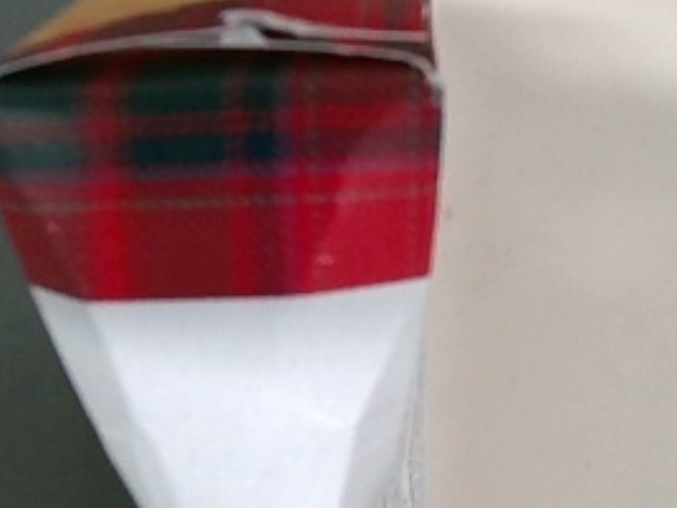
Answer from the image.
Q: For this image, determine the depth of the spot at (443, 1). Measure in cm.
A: 25.9 cm
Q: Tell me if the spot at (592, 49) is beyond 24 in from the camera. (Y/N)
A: N
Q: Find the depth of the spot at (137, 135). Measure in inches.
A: 3.2 in
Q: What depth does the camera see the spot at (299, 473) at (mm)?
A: 91 mm
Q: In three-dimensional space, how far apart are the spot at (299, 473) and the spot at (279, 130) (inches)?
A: 1.3 in
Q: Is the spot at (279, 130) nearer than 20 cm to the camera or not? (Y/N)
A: Y
